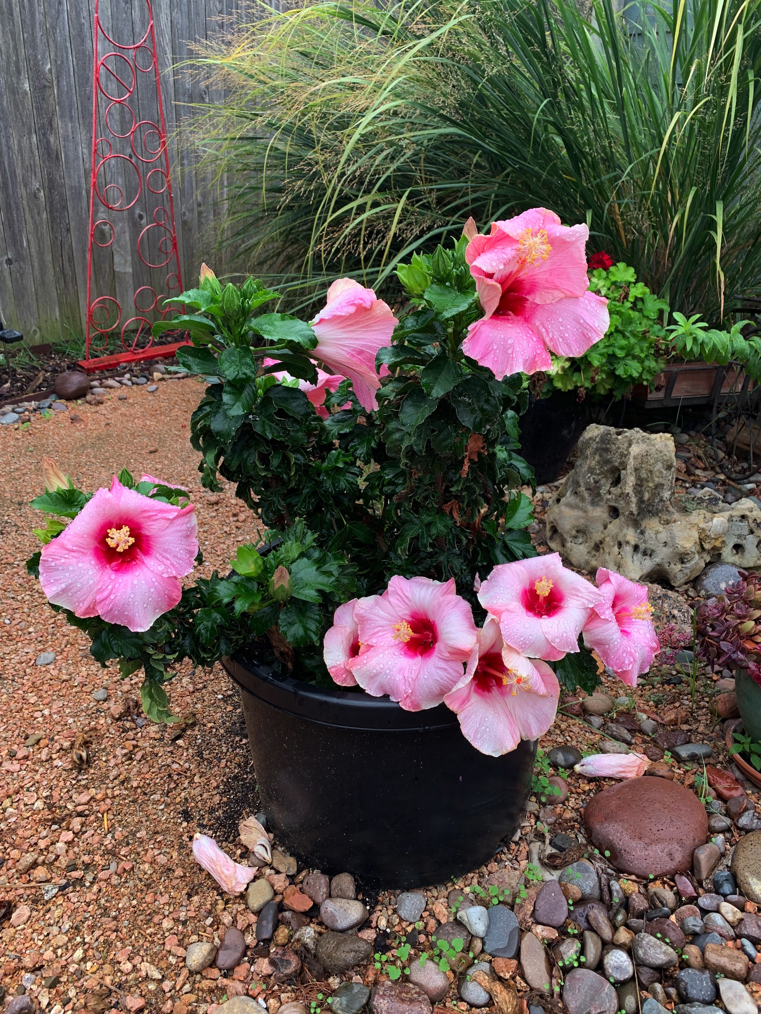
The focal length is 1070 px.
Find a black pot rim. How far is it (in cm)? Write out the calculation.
Location: (332, 701)
Endpoints: (222, 664), (449, 727)
Apparent size = sqrt((449 - 222)**2 + (727 - 664)**2) = 236 px
True size ~ 22.4 cm
Distance = focal length * true size / apparent size = 1070 * 22.4 / 236 = 101.6 cm
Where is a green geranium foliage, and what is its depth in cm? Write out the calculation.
Location: (619, 342)
Endpoints: (590, 396), (645, 285)
Apparent size = sqrt((645 - 590)**2 + (396 - 285)**2) = 124 px
True size ~ 21.5 cm
Distance = focal length * true size / apparent size = 1070 * 21.5 / 124 = 185.5 cm
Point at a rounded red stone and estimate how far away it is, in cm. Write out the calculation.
Location: (647, 825)
Endpoints: (585, 816), (707, 834)
Apparent size = sqrt((707 - 585)**2 + (834 - 816)**2) = 123 px
True size ~ 13.9 cm
Distance = focal length * true size / apparent size = 1070 * 13.9 / 123 = 120.9 cm
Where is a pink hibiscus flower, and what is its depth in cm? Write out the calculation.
Location: (532, 295)
Endpoints: (525, 372), (538, 208)
Apparent size = sqrt((538 - 525)**2 + (372 - 208)**2) = 165 px
True size ~ 13.5 cm
Distance = focal length * true size / apparent size = 1070 * 13.5 / 165 = 87.5 cm
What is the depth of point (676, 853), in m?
1.176
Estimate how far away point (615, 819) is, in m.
1.206
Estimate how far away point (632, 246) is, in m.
2.076
